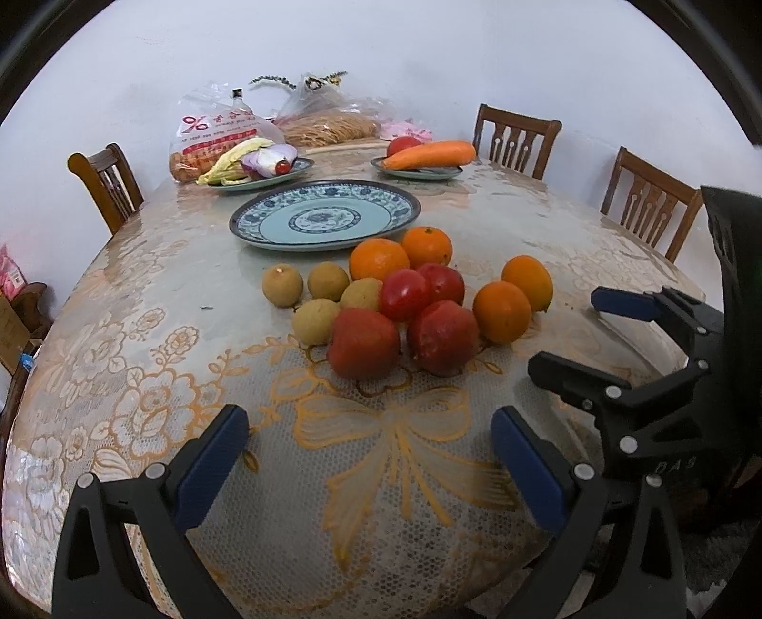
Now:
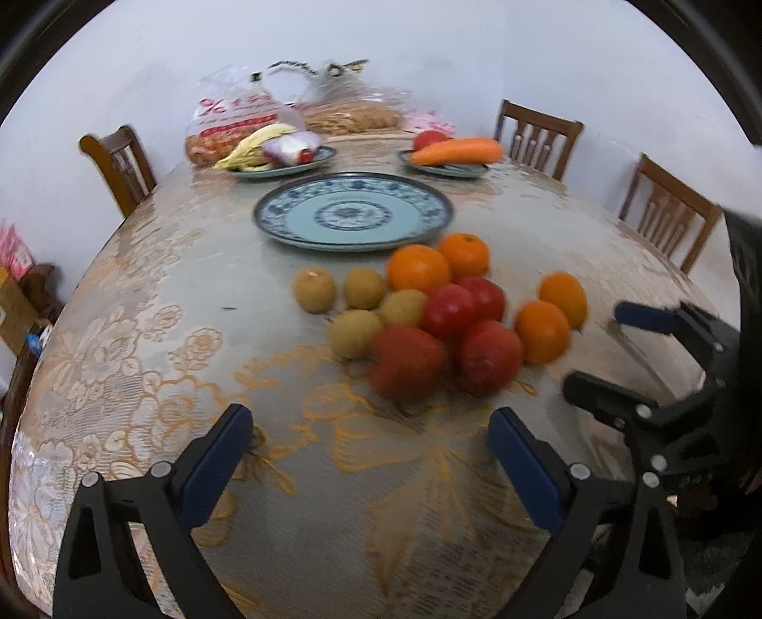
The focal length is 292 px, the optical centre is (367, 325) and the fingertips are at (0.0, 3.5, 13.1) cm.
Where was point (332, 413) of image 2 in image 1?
[295, 394]
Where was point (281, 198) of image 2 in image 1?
[258, 208]
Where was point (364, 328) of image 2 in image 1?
[323, 314]
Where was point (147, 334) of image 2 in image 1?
[132, 335]
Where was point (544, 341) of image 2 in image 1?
[502, 318]
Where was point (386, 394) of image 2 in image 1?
[343, 373]
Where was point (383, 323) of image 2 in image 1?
[340, 309]
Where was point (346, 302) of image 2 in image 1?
[311, 294]
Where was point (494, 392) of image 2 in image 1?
[457, 371]
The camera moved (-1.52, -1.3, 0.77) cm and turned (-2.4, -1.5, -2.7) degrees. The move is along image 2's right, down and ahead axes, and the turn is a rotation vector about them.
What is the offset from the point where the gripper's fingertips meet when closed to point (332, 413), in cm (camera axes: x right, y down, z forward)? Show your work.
Same point in image 1: (295, 394)
Lens distortion: small
Without the rotation = (295, 394) rotated by (2.4, 1.5, 2.7) degrees = (301, 378)
Parallax in y = 378 - 413 = -35 px
Pixels from centre = 378 - 325 = 53 px
Depth = (focal length * move down - pixels from centre * move ahead) / parallax = (292 * (-1.3) - 53 * 0.77) / (-35) = (-379.6 - 40.81) / (-35) = -420.41 / (-35) = 12.0 cm
Right of the camera = (x - centre x) * depth / focal length = (332 - 367) * 12.0 / 292 = -1.4 cm
Down from the camera = (y - centre y) * depth / focal length = (413 - 325) * 12.0 / 292 = 3.6 cm
Offset = (right, down, depth) - fingertips = (-1.4, 3.6, 12.0) - (0.0, 3.5, 13.1) = (-1.4, 0.1, -1.1) cm
If I closed now, would that point be between the fingertips? yes
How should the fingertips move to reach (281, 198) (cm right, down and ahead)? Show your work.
Same point in image 1: (258, 208)
Lens distortion: too large to triangulate
Depth by eye ~ 26.1 cm
Right of the camera ~ -8.5 cm
Down from the camera ~ -12.5 cm
Offset = (right, down, depth) - fingertips = (-8.5, -12.5, 26.1) - (0.0, 3.5, 13.1) = (-8.5, -16.0, 13.0) cm
If I closed now, would that point be between the fingertips? no
